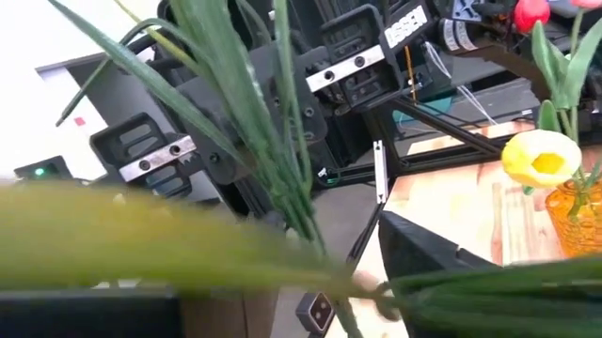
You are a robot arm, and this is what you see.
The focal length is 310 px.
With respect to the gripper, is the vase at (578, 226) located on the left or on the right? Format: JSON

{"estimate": "right"}

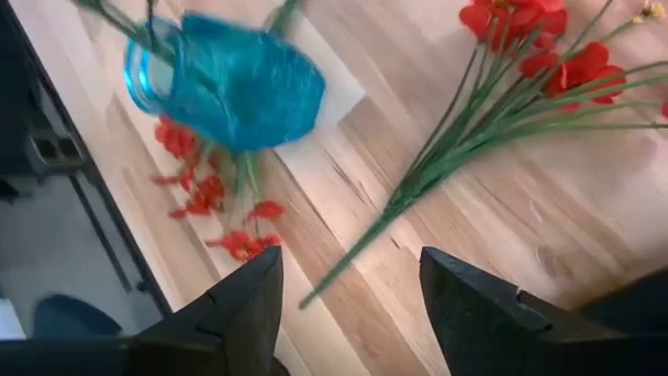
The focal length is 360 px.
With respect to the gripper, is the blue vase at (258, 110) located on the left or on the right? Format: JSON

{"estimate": "left"}

